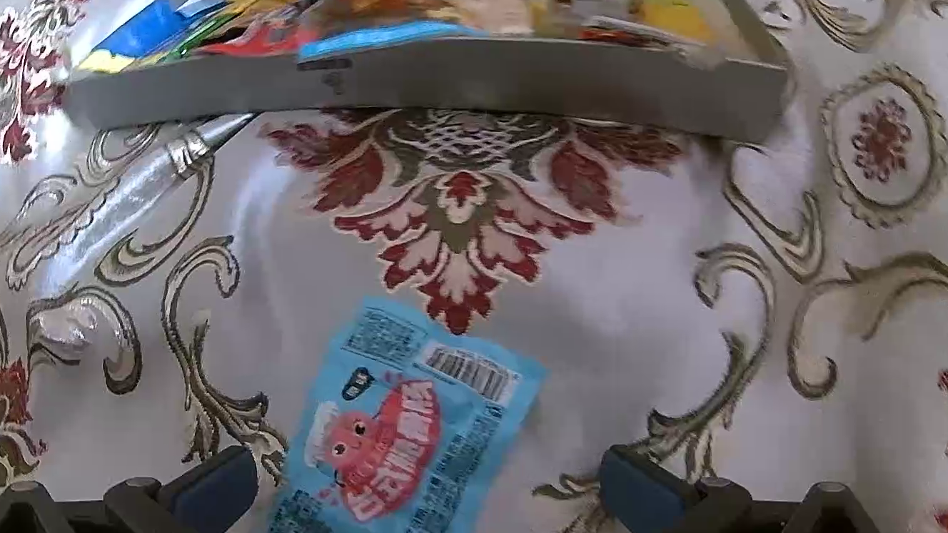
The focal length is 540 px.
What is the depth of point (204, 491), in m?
0.098
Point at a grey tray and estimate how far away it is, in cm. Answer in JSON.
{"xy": [733, 99], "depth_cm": 16.4}
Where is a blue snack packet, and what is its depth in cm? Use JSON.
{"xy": [412, 418], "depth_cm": 15.3}
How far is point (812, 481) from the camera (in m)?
0.120
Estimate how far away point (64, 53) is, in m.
0.262
